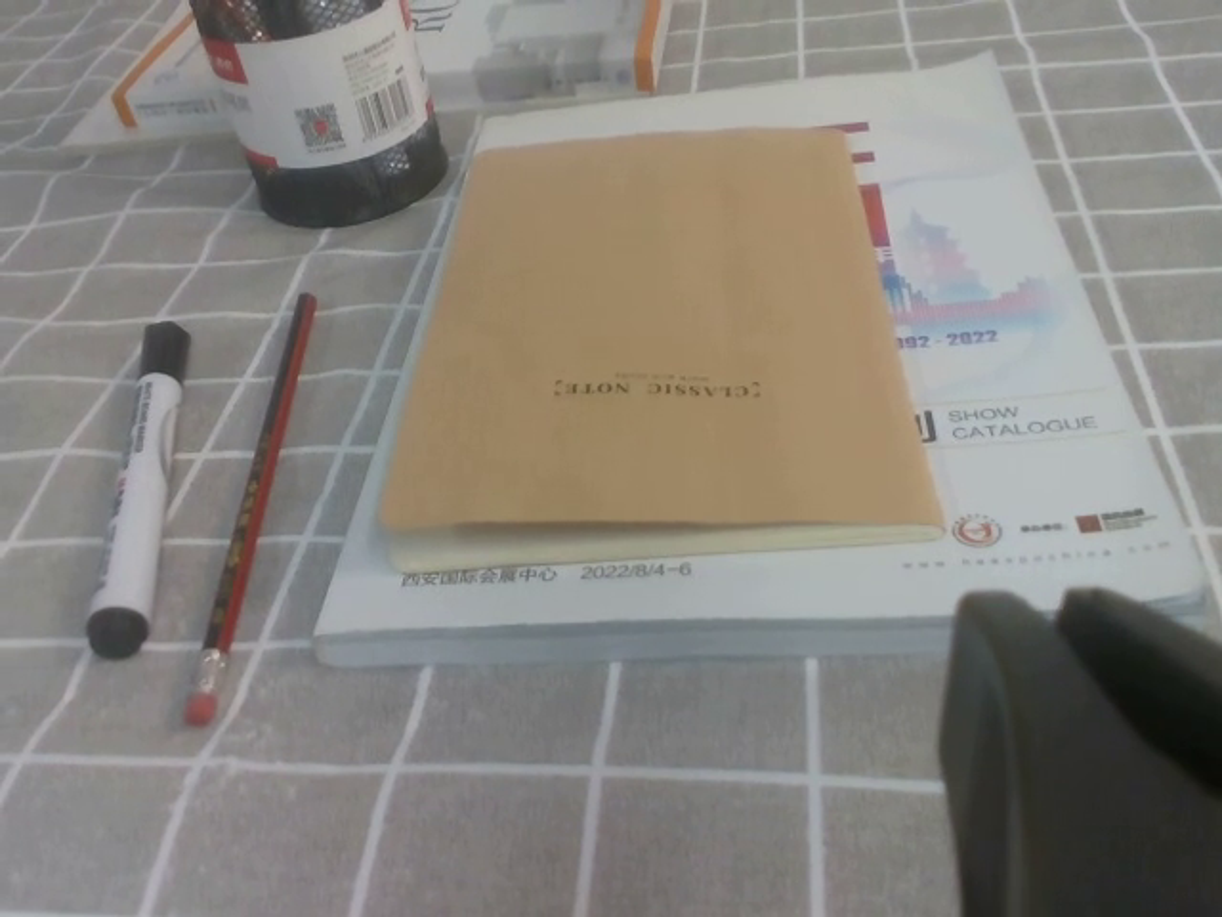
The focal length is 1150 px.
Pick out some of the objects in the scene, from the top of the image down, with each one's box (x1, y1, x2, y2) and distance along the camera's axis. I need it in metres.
1. white and orange box: [63, 0, 672, 149], 0.535 m
2. white catalogue book: [313, 55, 1205, 667], 0.296 m
3. brown notebook: [380, 128, 941, 571], 0.340 m
4. red and black pencil: [185, 294, 317, 726], 0.291 m
5. white marker pen: [86, 321, 191, 659], 0.309 m

